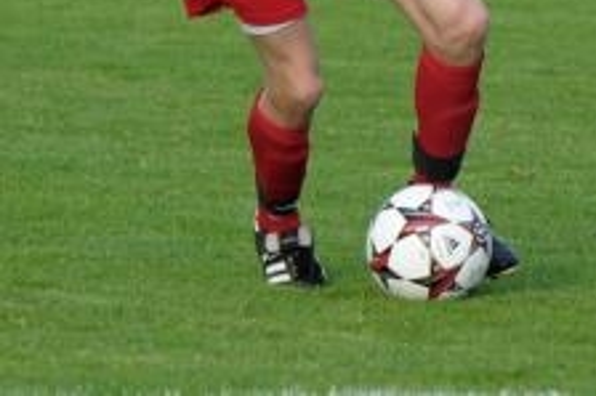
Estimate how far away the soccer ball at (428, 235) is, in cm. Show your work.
Endpoints: (364, 242), (492, 242)
Physical span ≈ 28.0 cm
Span in the image = 492 − 364 = 128 px
Focal length ≈ 6880 px
Depth = focal length × physical span / span in the image = 6880 × 28.0 / 128 = 1505.0 cm
